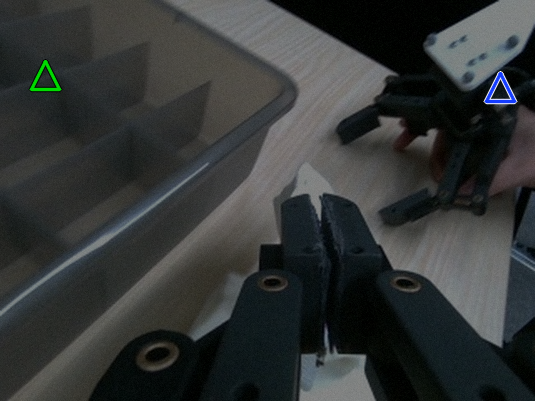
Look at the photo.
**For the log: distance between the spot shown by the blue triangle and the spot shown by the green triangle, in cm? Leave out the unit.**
28.8

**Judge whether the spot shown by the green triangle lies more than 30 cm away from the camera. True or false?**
false

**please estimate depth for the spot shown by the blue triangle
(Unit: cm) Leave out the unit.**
23.7

